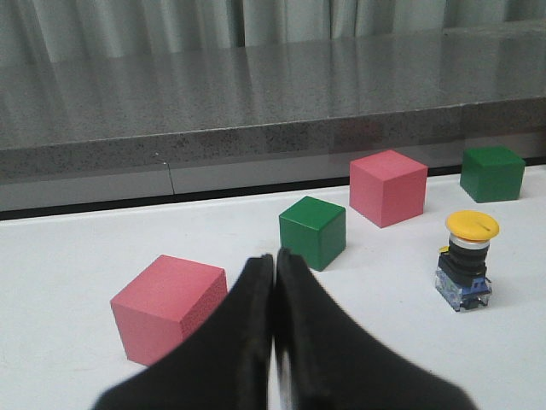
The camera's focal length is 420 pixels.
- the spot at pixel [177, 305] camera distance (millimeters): 295
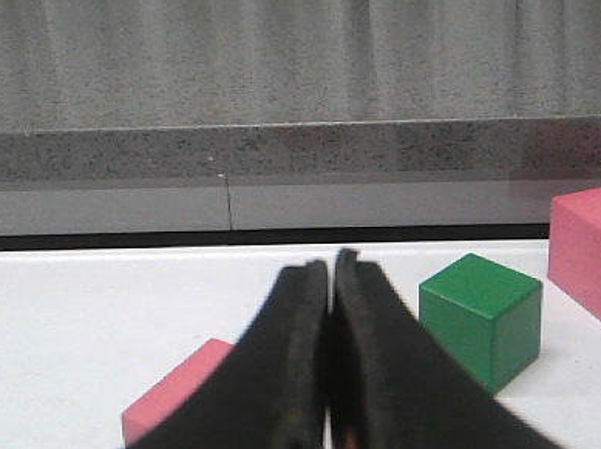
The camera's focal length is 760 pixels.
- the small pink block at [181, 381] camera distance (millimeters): 343
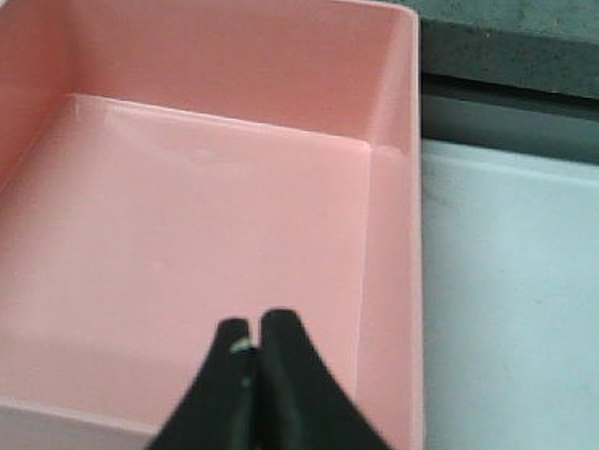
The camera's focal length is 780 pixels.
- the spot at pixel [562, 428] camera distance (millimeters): 390
